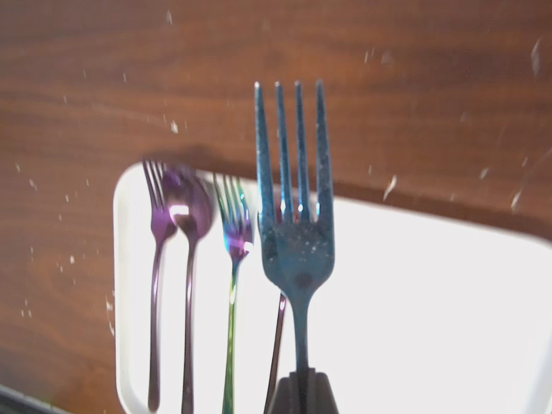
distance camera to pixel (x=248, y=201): 21 cm.
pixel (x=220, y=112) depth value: 21 cm.
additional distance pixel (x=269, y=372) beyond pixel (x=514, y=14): 8 cm.
